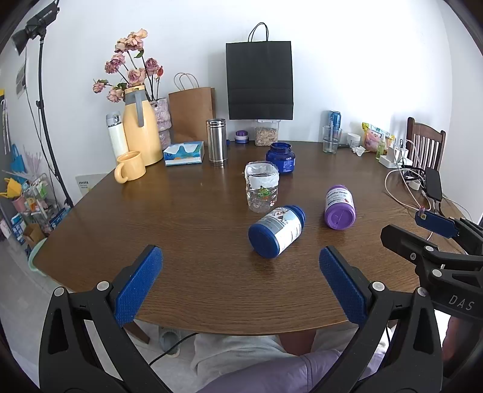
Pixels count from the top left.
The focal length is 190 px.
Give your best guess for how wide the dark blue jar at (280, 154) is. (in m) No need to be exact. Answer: Approximately 0.08 meters
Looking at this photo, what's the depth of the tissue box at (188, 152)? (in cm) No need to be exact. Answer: Approximately 58 centimeters
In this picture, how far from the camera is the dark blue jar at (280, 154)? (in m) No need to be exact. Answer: Approximately 0.50 meters
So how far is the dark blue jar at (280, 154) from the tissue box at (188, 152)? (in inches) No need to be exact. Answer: Approximately 11 inches
